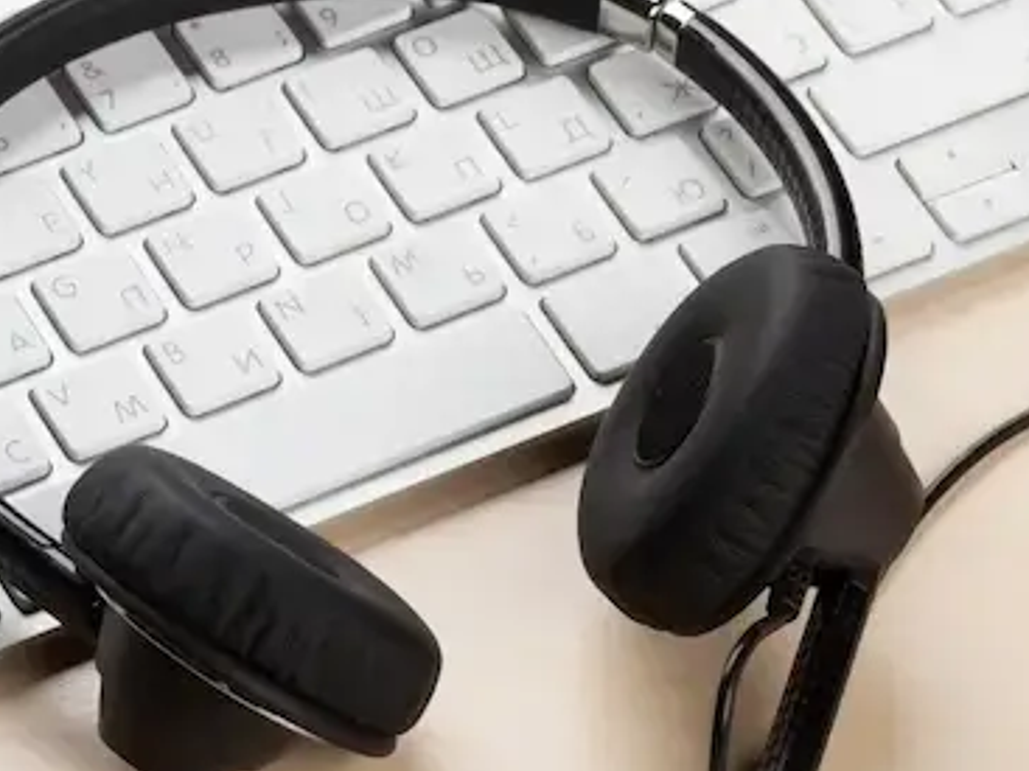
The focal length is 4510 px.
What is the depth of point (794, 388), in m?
0.62
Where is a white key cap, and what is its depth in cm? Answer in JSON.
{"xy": [937, 82], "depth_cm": 72.2}
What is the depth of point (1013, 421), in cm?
69.3
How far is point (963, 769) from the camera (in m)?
0.67
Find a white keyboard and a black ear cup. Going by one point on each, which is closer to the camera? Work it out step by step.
White keyboard: pixel (85, 270), depth ≈ 69.7 cm
Black ear cup: pixel (733, 438), depth ≈ 62.4 cm
Compare the depths: 62.4 < 69.7
Closer: black ear cup
